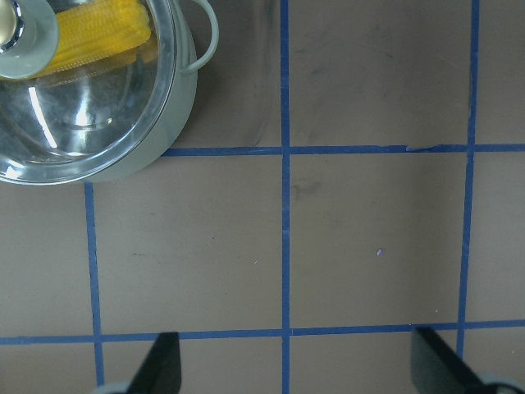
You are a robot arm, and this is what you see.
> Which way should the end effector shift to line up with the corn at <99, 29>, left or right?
Left.
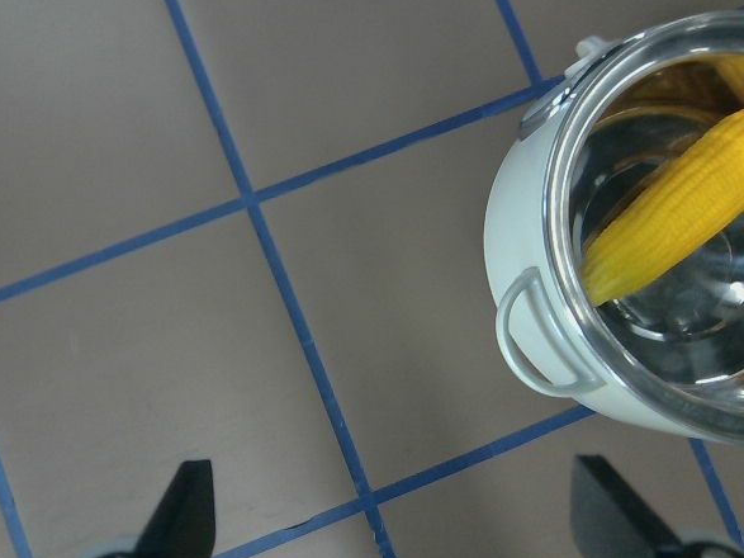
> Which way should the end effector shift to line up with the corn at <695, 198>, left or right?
Right.
